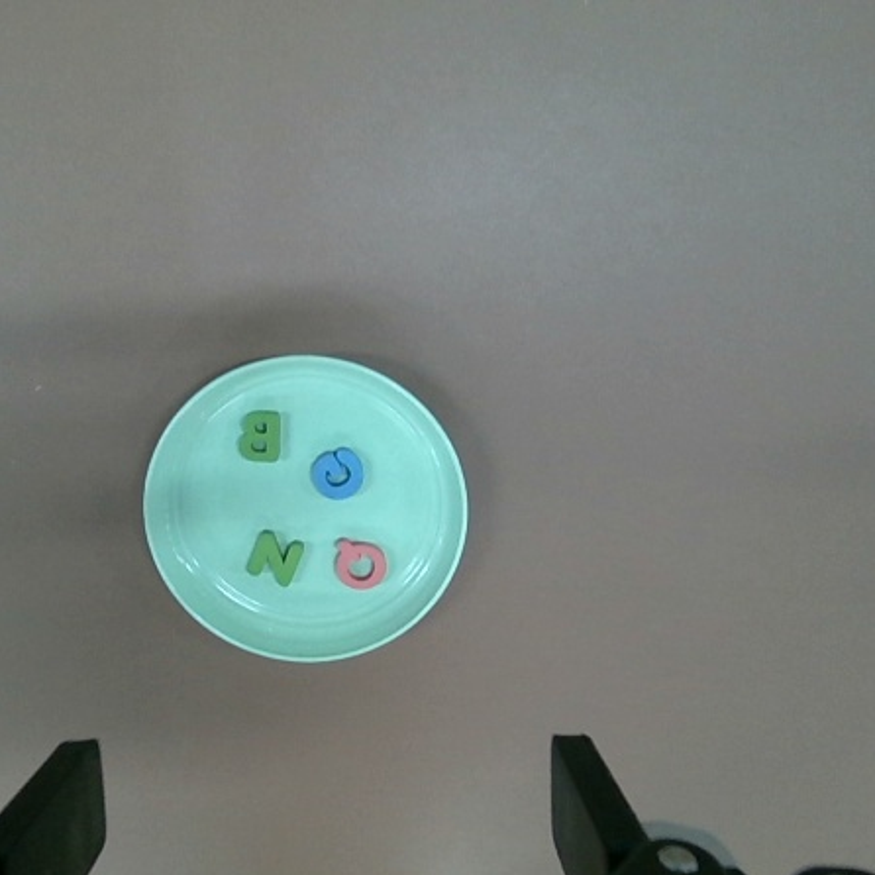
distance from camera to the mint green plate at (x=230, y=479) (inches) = 18.9
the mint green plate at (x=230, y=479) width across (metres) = 0.197
